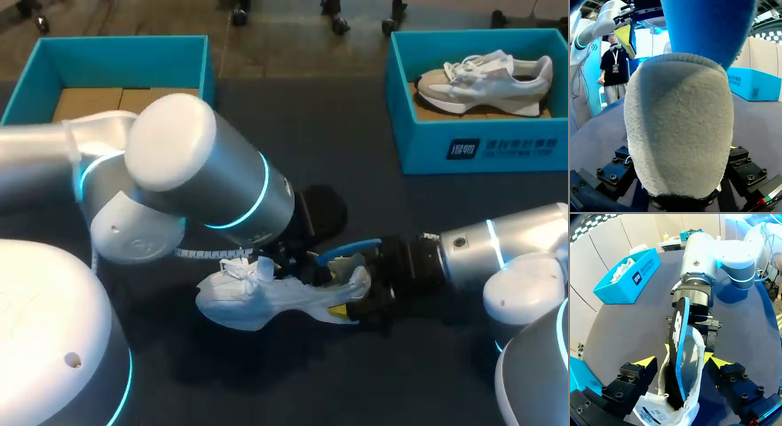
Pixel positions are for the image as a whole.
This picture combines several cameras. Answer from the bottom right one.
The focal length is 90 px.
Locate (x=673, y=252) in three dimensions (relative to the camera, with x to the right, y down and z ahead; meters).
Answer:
(-0.030, -0.606, 0.676)

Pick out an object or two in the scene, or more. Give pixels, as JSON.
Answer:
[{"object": "insole", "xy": [677, 346]}]

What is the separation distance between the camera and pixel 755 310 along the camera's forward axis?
0.855 feet

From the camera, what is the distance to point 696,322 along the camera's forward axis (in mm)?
194

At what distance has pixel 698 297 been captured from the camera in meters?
0.141

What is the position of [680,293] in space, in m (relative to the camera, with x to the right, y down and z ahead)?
(0.007, -0.044, 0.151)

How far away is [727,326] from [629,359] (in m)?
0.343

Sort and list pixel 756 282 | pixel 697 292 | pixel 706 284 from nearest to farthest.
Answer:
1. pixel 697 292
2. pixel 706 284
3. pixel 756 282

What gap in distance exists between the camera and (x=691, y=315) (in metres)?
0.190

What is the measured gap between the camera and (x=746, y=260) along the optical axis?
5.31 inches

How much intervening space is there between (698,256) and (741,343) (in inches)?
10.53

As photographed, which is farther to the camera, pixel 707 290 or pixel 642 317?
pixel 642 317

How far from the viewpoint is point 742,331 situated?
24.0 centimetres

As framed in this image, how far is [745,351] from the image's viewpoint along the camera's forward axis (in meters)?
0.208

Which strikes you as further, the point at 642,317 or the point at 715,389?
the point at 642,317

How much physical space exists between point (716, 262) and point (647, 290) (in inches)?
13.41

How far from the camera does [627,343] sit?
30.5 cm

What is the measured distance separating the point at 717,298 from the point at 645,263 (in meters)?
0.399
